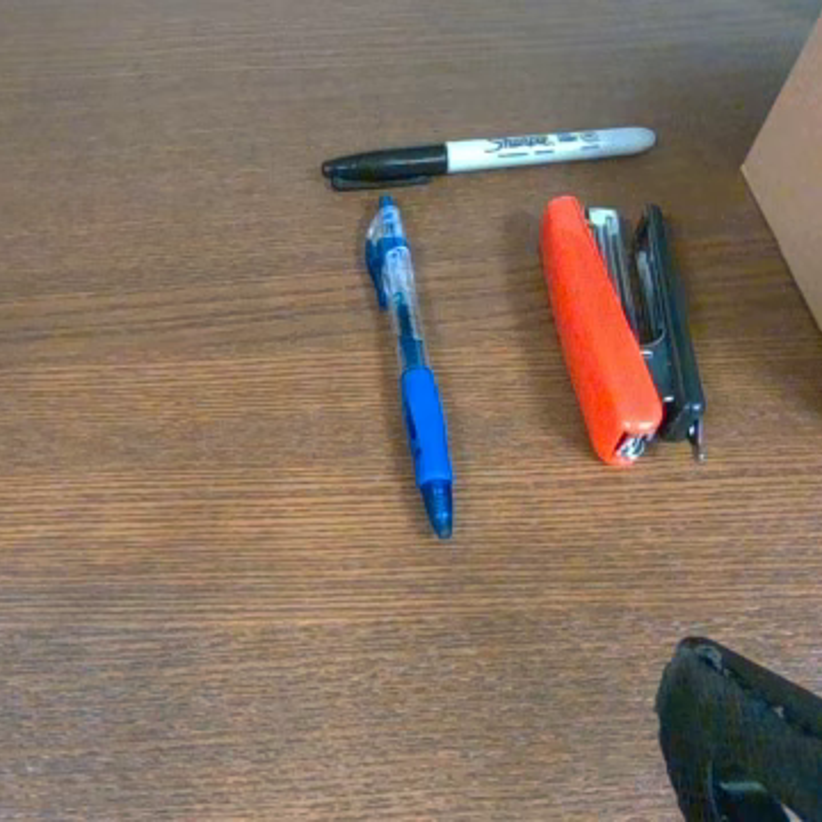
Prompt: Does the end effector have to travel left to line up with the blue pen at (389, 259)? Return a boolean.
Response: false

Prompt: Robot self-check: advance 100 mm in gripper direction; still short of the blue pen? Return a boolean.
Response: true

